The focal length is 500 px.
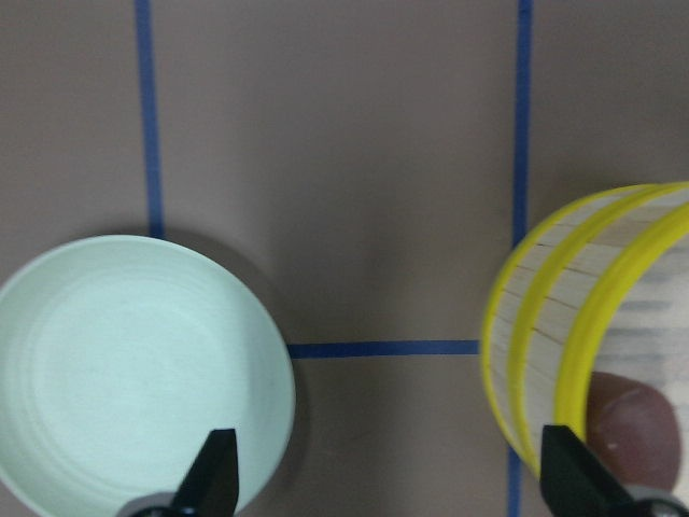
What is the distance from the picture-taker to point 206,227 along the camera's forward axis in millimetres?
329

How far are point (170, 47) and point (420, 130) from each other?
16.9 cm

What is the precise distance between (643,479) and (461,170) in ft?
0.66

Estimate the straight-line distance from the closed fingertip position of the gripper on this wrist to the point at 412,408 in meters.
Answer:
0.20

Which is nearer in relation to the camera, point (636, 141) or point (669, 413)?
point (669, 413)

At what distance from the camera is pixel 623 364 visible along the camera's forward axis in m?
0.26

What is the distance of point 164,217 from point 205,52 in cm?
10.9

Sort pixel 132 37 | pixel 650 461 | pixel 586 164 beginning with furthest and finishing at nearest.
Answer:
pixel 586 164 > pixel 132 37 > pixel 650 461

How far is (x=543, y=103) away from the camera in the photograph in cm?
33.3

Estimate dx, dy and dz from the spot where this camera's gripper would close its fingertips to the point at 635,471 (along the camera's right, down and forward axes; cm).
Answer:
(12.0, 4.0, 6.8)

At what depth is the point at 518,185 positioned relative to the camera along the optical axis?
337mm

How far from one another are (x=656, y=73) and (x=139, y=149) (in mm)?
347

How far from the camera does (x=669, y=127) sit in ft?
1.11

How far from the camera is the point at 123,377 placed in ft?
1.09

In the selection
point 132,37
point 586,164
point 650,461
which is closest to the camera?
point 650,461

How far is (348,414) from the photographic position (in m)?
0.35

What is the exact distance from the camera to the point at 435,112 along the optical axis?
329 millimetres

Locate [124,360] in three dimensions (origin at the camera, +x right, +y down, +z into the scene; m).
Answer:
(-0.150, 0.069, 0.333)

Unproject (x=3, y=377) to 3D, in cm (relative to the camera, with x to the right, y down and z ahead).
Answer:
(-22.3, 7.7, 32.0)

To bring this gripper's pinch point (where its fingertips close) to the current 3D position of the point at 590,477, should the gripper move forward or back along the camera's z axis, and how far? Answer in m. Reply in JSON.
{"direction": "back", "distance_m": 0.043}

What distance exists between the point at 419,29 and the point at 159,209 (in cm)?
20.6

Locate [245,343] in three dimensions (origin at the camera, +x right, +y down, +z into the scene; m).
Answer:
(-0.069, 0.057, 0.331)

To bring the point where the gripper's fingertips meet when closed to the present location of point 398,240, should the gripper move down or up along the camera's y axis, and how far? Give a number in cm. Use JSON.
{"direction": "up", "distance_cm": 7.0}

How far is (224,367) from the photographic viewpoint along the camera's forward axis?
0.34 m

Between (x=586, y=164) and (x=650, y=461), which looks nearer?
(x=650, y=461)

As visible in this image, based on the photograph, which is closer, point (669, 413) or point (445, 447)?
point (669, 413)

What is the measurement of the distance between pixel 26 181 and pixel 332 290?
0.21 metres
